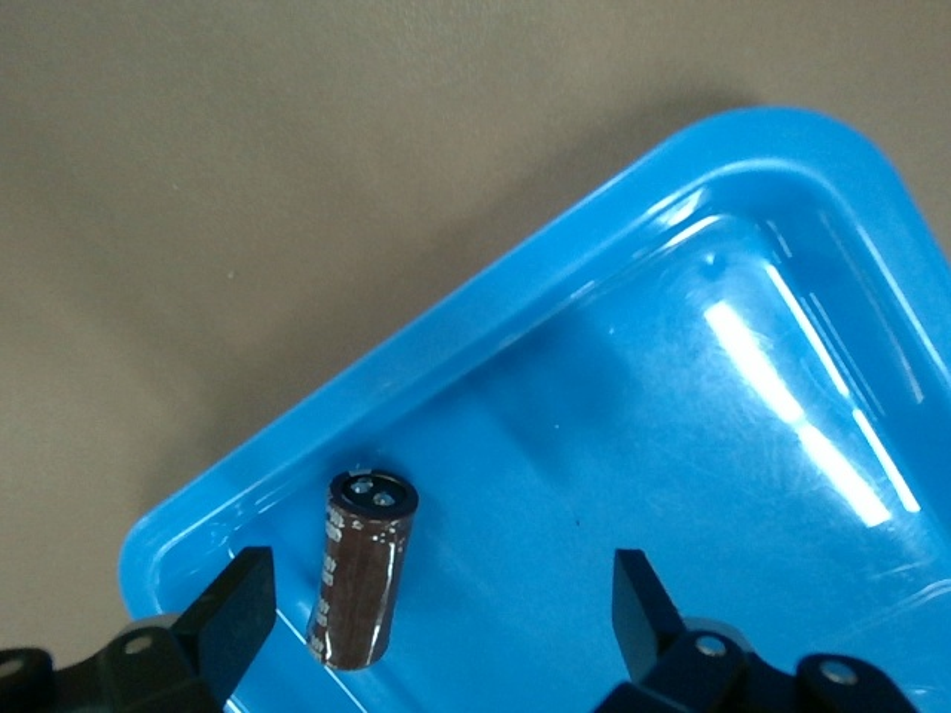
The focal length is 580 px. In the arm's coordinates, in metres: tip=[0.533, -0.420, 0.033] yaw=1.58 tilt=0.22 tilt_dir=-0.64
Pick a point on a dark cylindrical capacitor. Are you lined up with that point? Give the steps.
Dark cylindrical capacitor: at (372, 504)
Where the gripper would land: (464, 515)
Gap right in the image ≈ -0.026 m
Gap up in the image ≈ 0.012 m
Image right, in the arm's axes = (cos(yaw), sin(yaw)) = (cos(1.58), sin(1.58)) = (-0.009, 1.000)
Image up, in the arm's axes = (-sin(yaw), cos(yaw)) = (-1.000, -0.009)
Move = gap right × image right + gap up × image up = -0.026 × (-0.009, 1.000) + 0.012 × (-1.000, -0.009) = (-0.012, -0.026) m
Goal = tip + move = (0.533, -0.420) + (-0.012, -0.026) = (0.521, -0.446) m
Distance to move = √((-0.012)² + (-0.026)²) = 0.029 m
Lined up (within 0.02 m)? 0.029 ≥ 0.02, so no
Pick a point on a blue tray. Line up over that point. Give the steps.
Blue tray: at (699, 378)
Where the gripper would land: (464, 515)
Gap right in the image ≈ 0.073 m
Gap up in the image ≈ 0.051 m
Image right, in the arm's axes = (cos(yaw), sin(yaw)) = (cos(1.58), sin(1.58)) = (-0.009, 1.000)
Image up, in the arm's axes = (-sin(yaw), cos(yaw)) = (-1.000, -0.009)
Move = gap right × image right + gap up × image up = 0.073 × (-0.009, 1.000) + 0.051 × (-1.000, -0.009) = (-0.052, 0.073) m
Goal = tip + move = (0.533, -0.420) + (-0.052, 0.073) = (0.481, -0.347) m
Distance to move = √((-0.052)² + 0.073²) = 0.090 m
Lined up already (within 0.02 m)? 0.090 ≥ 0.02, so no
